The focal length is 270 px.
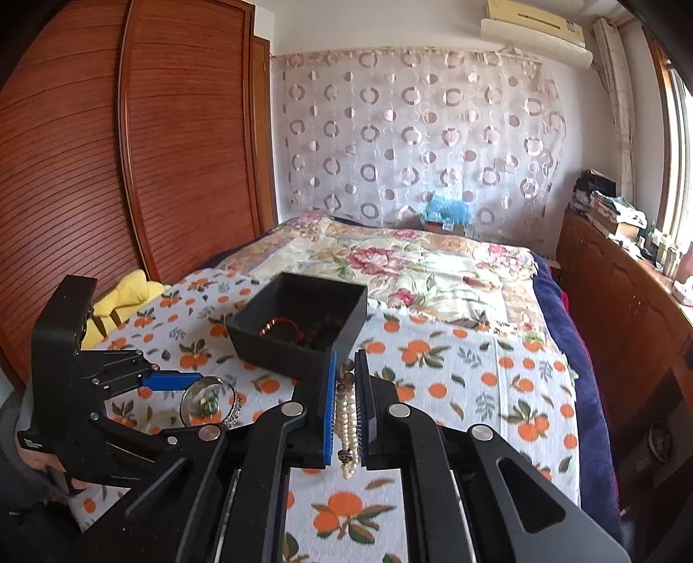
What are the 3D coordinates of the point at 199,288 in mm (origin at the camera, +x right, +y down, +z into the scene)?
(-276, -6, 451)

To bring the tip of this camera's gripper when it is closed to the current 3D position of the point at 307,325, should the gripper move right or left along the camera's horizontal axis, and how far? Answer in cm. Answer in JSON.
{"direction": "left", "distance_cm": 5.0}

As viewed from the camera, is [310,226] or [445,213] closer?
[310,226]

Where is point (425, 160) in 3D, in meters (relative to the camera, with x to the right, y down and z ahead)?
(0.601, -0.989, 1.772)

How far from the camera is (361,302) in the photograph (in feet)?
1.041

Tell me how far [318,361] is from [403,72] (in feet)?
6.920

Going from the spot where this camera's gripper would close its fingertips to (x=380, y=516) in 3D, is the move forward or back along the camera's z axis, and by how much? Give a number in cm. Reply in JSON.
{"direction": "forward", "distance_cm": 2.5}

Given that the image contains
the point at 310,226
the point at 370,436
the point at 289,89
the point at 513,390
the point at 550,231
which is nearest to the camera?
the point at 370,436

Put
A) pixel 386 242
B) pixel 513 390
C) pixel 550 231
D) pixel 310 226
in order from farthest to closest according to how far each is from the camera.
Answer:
pixel 550 231 → pixel 310 226 → pixel 386 242 → pixel 513 390

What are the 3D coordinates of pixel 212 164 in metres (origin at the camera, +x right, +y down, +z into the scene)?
(-0.602, -0.577, 1.003)

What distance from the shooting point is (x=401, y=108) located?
160.1 centimetres

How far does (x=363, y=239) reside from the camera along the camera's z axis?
1.369m

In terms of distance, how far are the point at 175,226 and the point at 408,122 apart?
169.3 centimetres

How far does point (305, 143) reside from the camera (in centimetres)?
198.5

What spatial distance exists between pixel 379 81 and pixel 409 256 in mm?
1455

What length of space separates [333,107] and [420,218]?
114.9cm

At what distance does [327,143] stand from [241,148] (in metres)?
1.005

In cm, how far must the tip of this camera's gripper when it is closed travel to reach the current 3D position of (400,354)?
19.5

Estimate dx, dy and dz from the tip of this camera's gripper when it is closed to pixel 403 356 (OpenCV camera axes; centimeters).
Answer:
(6.8, 4.0, 17.7)

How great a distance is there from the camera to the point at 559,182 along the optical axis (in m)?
1.384

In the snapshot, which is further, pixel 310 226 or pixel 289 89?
pixel 289 89

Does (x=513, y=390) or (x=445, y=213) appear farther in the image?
(x=445, y=213)

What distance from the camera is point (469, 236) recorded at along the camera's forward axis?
182.7 centimetres

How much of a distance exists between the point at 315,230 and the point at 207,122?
812 mm

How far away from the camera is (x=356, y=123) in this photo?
177.6 cm

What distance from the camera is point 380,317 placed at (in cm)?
36.7

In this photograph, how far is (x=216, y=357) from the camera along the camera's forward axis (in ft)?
1.013
